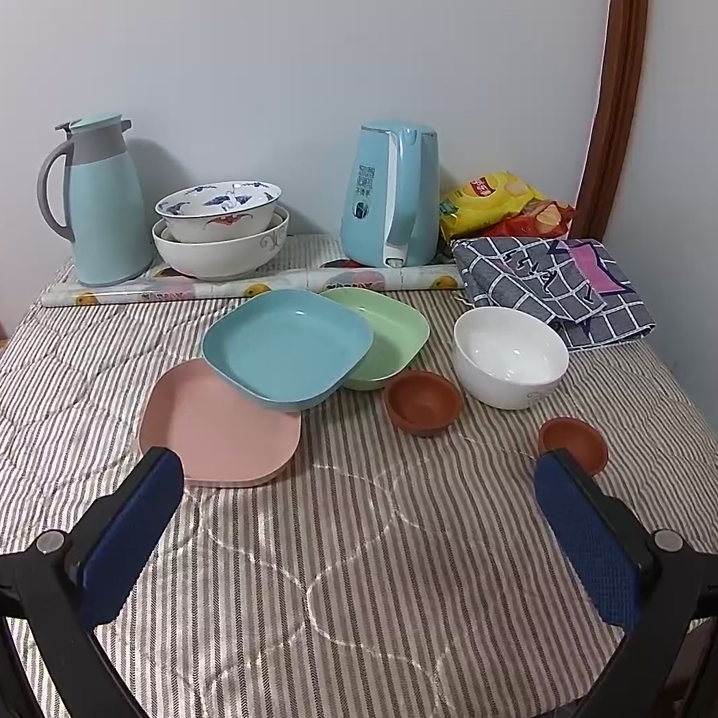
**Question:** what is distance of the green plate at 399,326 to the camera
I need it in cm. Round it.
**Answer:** 48 centimeters

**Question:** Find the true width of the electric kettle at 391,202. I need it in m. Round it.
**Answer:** 0.13 meters

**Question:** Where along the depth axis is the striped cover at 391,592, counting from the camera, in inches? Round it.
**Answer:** 10 inches

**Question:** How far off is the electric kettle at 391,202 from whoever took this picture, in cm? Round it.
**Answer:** 53 centimeters

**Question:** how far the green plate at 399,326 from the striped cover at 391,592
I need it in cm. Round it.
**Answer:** 30 centimeters

